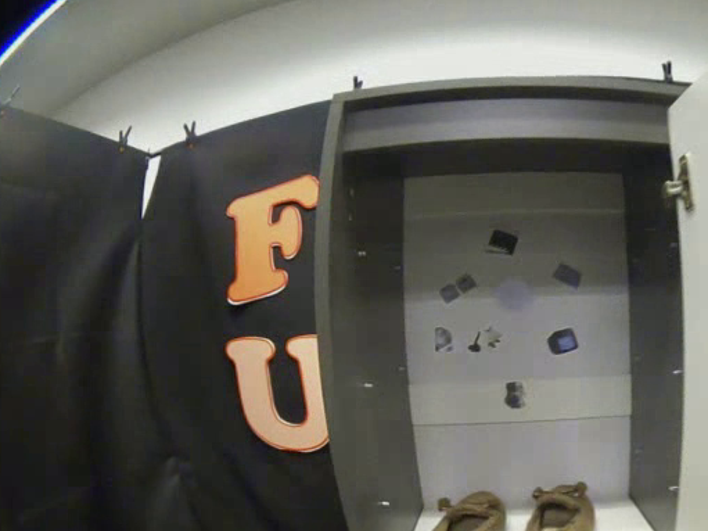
- Which has the lower depth value, the spot at [293, 279] or the open shoe cabinet @ [370, 399]?
Options: the spot at [293, 279] | the open shoe cabinet @ [370, 399]
- the open shoe cabinet @ [370, 399]
- Which of the spot at [294, 171] and the spot at [388, 433] is at the greater distance from the camera?
Options: the spot at [388, 433] | the spot at [294, 171]
- the spot at [294, 171]
- The spot at [194, 232]: less than 50 cm from camera?
Options: Yes | No
- No
